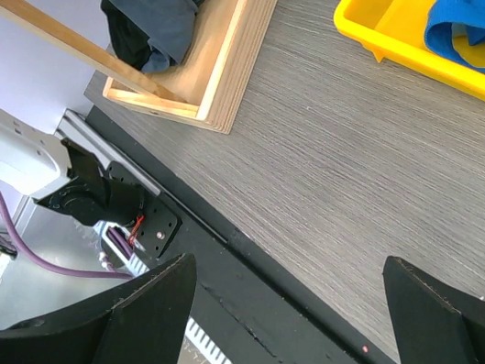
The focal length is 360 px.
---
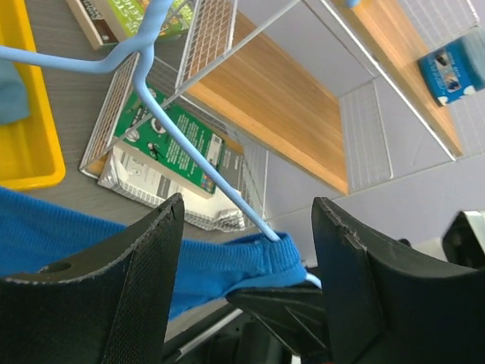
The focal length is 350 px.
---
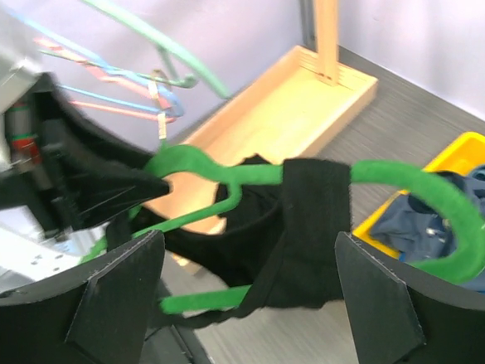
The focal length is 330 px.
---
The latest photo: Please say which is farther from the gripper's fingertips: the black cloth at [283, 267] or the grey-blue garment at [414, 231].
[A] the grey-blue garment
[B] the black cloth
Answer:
A
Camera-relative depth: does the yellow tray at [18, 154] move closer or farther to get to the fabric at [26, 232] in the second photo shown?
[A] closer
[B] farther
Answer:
A
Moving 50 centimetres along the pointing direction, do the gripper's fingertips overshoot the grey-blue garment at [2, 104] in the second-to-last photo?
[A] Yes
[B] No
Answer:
A
